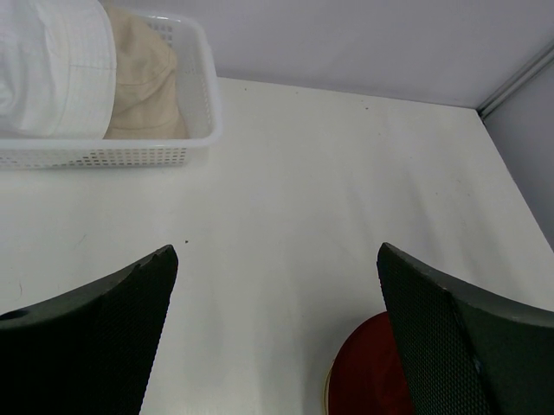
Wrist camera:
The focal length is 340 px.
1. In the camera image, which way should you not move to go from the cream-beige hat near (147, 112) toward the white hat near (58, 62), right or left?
Right
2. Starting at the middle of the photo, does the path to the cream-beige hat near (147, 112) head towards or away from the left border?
Towards
